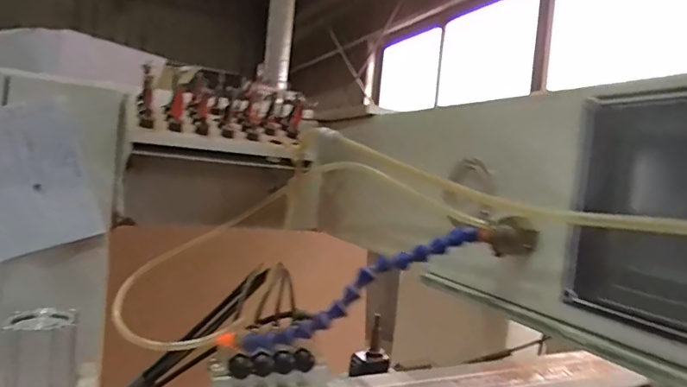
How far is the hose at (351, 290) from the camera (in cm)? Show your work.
Edges: (247, 353), (468, 227)
Real size ≈ 20.8 cm
Size in pixels = √((468 - 247)² + (353 - 227)²) = 254 px
Focal length ≈ 480 px
Distance from the camera = focal length × real size / size in pixels = 480 × 20.8 / 254 = 39.3 cm
